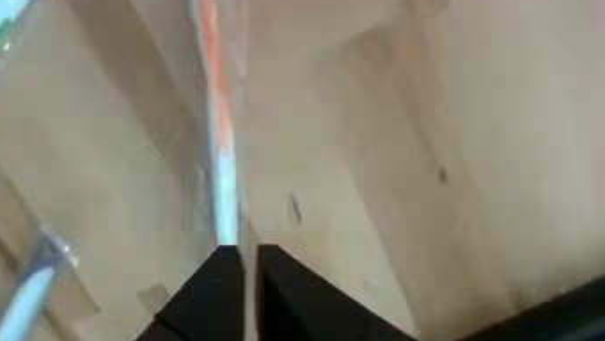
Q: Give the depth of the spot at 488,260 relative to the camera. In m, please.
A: 0.261 m
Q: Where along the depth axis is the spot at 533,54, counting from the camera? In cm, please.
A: 23.2 cm
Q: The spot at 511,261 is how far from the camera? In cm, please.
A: 26.4 cm
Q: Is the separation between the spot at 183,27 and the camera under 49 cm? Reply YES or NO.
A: YES
